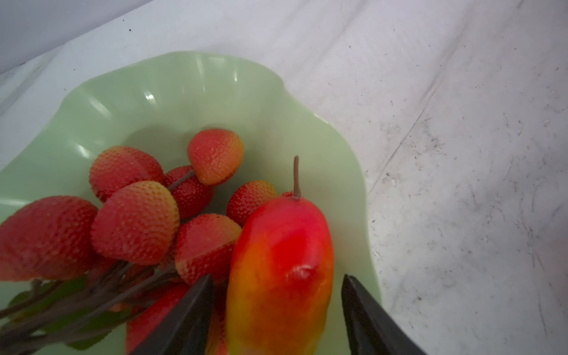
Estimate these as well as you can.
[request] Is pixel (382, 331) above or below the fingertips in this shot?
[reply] In the shot, pixel (382, 331) is below the fingertips.
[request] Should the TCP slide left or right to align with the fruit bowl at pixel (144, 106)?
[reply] In this image, the fruit bowl at pixel (144, 106) sits on the gripper's left.
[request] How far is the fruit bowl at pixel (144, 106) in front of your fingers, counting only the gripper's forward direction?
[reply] Moving straight along its axis, the tool tip reaches the level of the fruit bowl at pixel (144, 106) after 8.8 cm.
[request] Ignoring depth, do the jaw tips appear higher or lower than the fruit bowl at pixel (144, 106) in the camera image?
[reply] In the camera image, the jaw tips appear lower than the fruit bowl at pixel (144, 106).
